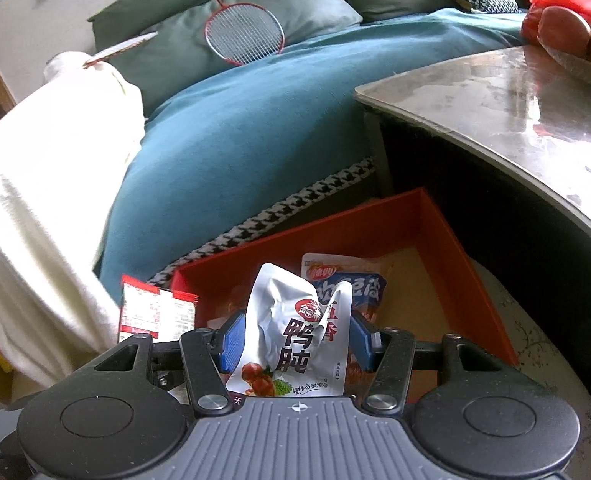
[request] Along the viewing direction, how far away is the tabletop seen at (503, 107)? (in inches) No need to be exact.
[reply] 7
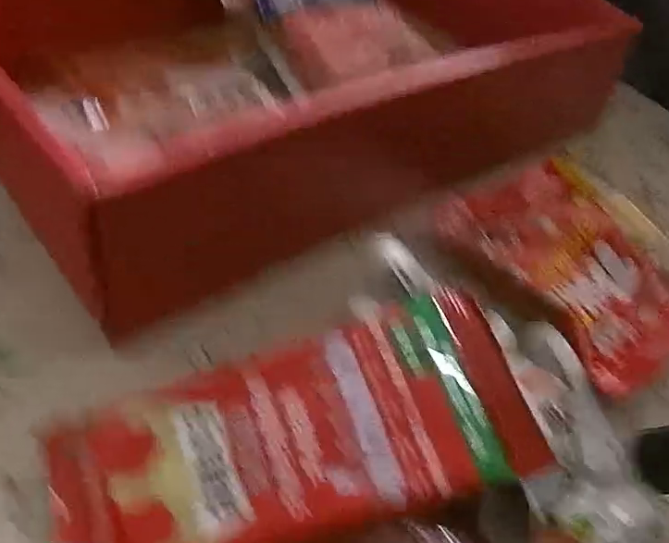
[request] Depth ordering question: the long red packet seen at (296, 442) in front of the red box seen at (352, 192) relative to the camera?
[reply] Yep
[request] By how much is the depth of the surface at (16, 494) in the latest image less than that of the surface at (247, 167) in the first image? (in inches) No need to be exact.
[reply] 4
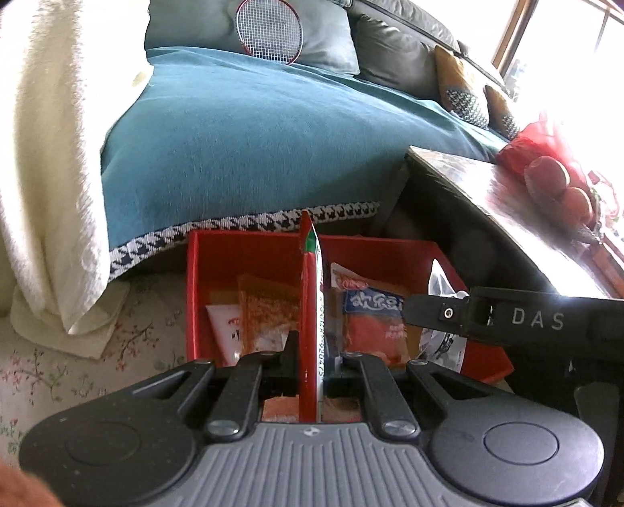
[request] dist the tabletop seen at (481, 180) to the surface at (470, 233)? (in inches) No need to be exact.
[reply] 5
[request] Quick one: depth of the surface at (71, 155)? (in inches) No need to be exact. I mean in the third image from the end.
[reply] 11
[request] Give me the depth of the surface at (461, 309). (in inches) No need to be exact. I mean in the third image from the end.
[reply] 8
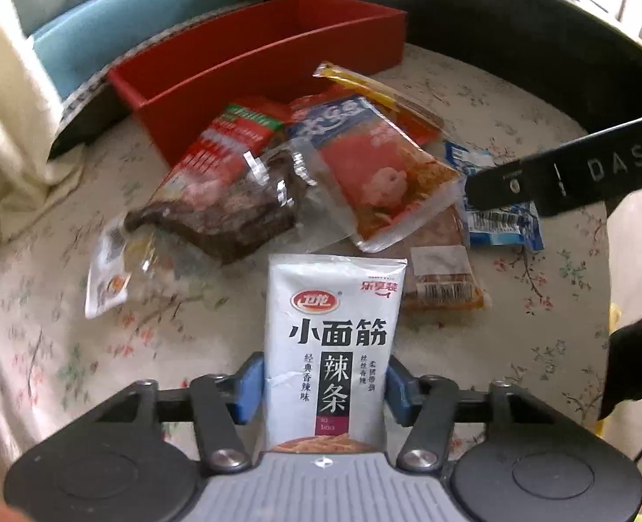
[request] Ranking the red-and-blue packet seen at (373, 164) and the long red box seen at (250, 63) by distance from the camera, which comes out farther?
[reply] long red box
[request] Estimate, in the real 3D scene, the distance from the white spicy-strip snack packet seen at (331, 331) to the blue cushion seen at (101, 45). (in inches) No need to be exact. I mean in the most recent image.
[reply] 15
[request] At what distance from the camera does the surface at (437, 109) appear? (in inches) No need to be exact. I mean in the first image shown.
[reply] 8
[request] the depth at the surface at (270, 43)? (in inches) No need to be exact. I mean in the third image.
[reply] 24
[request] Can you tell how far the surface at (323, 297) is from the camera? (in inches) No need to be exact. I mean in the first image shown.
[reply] 10
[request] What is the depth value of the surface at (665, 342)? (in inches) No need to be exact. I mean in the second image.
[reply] 9
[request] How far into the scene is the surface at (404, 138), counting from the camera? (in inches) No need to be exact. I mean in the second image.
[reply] 9
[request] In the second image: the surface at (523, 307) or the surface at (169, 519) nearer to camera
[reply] surface at (169, 519)
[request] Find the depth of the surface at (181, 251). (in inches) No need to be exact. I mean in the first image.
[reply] 12
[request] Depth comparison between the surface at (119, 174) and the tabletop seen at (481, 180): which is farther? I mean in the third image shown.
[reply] tabletop seen at (481, 180)
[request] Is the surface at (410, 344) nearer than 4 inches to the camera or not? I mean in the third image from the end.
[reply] Nope
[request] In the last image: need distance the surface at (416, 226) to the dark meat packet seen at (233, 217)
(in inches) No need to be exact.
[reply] 4
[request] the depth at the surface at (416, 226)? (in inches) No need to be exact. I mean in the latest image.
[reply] 7
